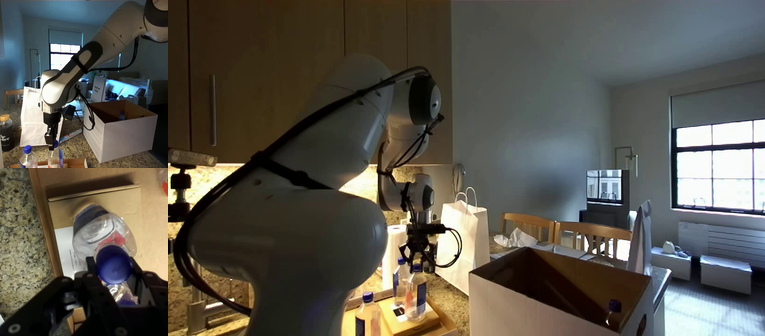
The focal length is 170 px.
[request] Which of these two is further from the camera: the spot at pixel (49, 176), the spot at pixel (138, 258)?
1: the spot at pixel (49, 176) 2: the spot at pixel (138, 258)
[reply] 2
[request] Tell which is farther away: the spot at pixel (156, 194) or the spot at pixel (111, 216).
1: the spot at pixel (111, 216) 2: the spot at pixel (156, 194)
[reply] 2
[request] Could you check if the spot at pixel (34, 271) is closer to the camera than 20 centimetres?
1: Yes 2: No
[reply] 2
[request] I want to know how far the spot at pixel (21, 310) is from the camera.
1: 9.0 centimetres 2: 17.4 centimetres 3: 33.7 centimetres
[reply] 1
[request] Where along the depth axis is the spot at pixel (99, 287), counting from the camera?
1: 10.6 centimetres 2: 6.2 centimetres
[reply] 1
